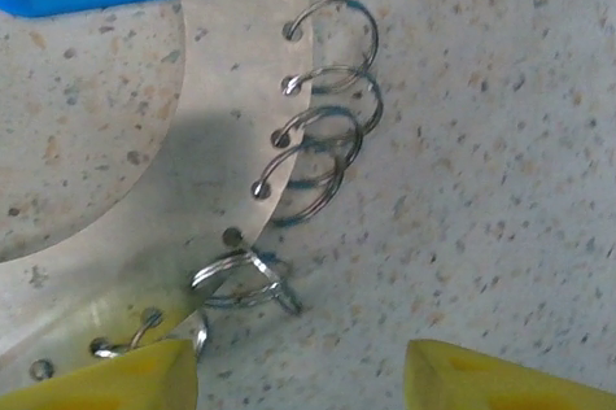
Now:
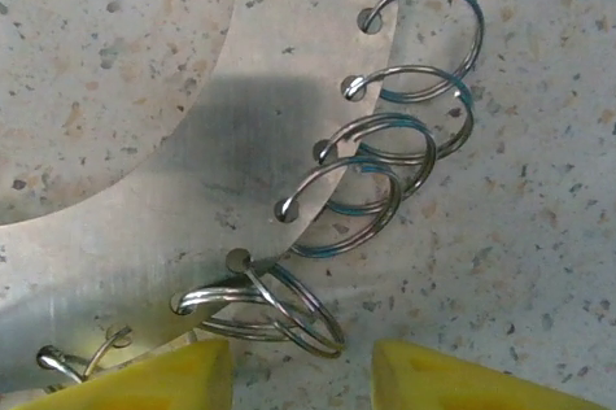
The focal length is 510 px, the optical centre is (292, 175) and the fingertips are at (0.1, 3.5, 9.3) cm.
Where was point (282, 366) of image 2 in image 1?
[259, 321]
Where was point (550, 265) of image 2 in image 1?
[453, 202]
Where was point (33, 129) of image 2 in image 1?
[18, 164]
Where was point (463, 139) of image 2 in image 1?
[378, 118]
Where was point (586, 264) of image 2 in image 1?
[481, 196]
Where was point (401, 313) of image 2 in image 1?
[345, 261]
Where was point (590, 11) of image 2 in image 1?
[446, 0]
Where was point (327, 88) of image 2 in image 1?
[271, 90]
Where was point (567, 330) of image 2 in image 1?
[476, 250]
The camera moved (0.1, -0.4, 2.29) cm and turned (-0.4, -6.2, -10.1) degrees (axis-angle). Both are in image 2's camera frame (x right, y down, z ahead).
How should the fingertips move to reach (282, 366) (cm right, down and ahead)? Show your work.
Match in image 1: (259, 321)
Lens distortion: small
Without the rotation = (259, 321) rotated by (0.4, 6.2, 10.1) degrees = (289, 313)
Disparity in y = 313 - 366 = -53 px
Pixels from centre = 313 - 175 = 138 px
Depth = (focal length * move down - pixels from centre * move ahead) / disparity = (510 * (-0.4) - 138 * 2.29) / (-53) = (-204 - 316.02) / (-53) = -520.02 / (-53) = 9.8 cm
Right of the camera = (x - centre x) * depth / focal length = (282 - 292) * 9.8 / 510 = -0.2 cm
Down from the camera = (y - centre y) * depth / focal length = (366 - 175) * 9.8 / 510 = 3.7 cm
From the fingertips = (right, down, depth) - fingertips = (-0.2, 3.7, 9.8) - (0.1, 3.5, 9.3) = (-0.3, 0.2, 0.5) cm
Between the fingers? yes
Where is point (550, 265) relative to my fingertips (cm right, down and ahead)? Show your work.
Match in image 1: (453, 202)
Lens distortion: small
Without the rotation = (453, 202) rotated by (0.4, 6.2, 10.1) degrees = (508, 233)
Disparity in x = 508 - 550 = -42 px
Pixels from centre = 508 - 292 = 216 px
Depth = (focal length * move right - pixels from centre * move ahead) / disparity = (510 * 0.1 - 216 * 2.29) / (-42) = (51 - 494.64) / (-42) = -443.64 / (-42) = 10.6 cm
Right of the camera = (x - centre x) * depth / focal length = (550 - 292) * 10.6 / 510 = 5.4 cm
Down from the camera = (y - centre y) * depth / focal length = (265 - 175) * 10.6 / 510 = 1.9 cm
From the fingertips = (right, down, depth) - fingertips = (5.4, 1.9, 10.6) - (0.1, 3.5, 9.3) = (5.3, -1.6, 1.3) cm
Between the fingers? no
